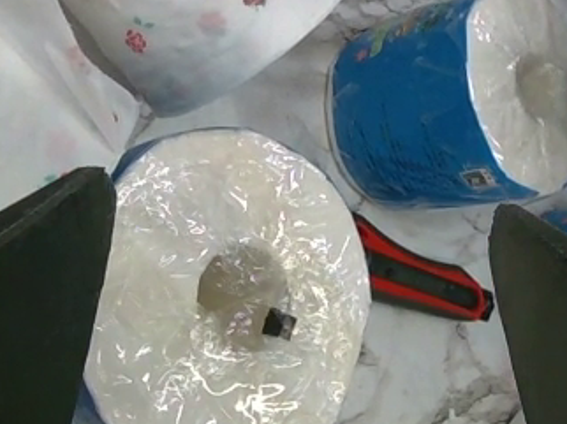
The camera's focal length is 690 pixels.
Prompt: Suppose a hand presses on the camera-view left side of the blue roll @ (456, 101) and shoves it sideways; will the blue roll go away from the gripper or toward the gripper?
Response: away from the gripper

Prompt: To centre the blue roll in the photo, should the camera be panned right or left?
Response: right

